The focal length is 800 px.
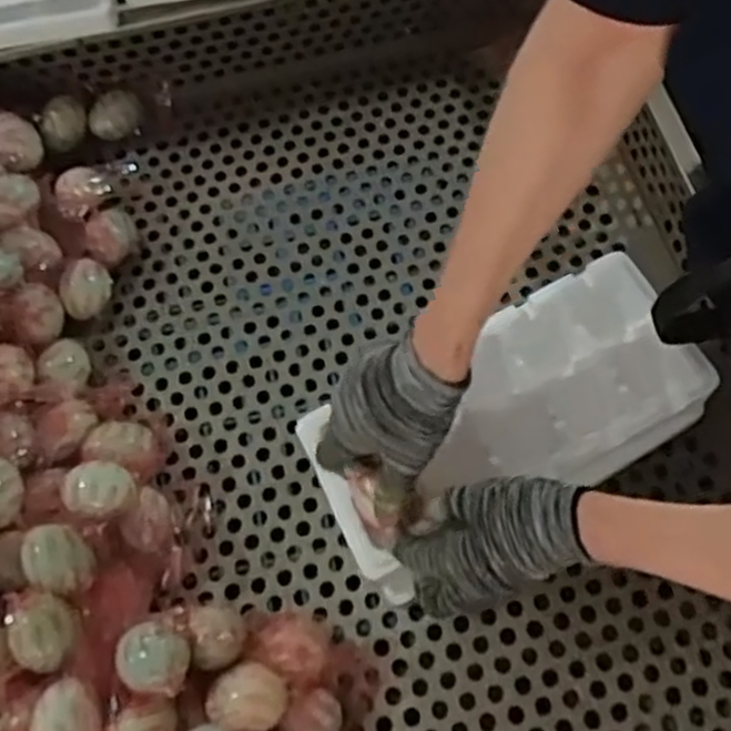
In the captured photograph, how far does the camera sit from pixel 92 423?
0.709 metres

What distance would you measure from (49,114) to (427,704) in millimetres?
635

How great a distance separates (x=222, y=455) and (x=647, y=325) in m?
0.380

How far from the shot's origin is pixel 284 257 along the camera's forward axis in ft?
2.615

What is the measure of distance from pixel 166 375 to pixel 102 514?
0.151 metres

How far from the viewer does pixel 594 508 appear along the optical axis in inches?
19.19

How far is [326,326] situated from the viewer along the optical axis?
30.40 inches

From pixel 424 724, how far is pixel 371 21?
667mm

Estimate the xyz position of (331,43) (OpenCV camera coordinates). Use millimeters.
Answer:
(-38, -354, 844)

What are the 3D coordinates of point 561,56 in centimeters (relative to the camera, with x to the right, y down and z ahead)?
(10.2, -16.1, 39.5)

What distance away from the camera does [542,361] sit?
2.068 feet

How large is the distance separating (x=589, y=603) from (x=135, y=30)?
0.651m

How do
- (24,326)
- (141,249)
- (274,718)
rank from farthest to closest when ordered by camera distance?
(141,249) → (24,326) → (274,718)

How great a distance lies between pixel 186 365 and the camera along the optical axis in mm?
761

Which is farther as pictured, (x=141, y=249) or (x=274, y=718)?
(x=141, y=249)

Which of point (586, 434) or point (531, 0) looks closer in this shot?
point (586, 434)

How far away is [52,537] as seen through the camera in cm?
62.6

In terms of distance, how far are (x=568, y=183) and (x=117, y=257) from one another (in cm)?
48.1

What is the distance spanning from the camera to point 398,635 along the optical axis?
2.208 feet

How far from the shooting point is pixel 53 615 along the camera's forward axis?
0.590m

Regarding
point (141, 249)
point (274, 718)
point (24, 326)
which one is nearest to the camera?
point (274, 718)

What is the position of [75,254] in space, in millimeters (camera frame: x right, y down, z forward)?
(-275, -108, 763)

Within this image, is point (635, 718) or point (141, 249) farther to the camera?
point (141, 249)
